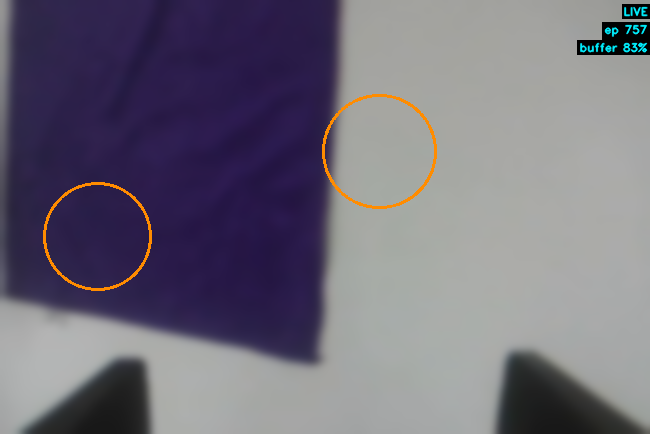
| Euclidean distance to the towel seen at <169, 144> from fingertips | 13 inches. |
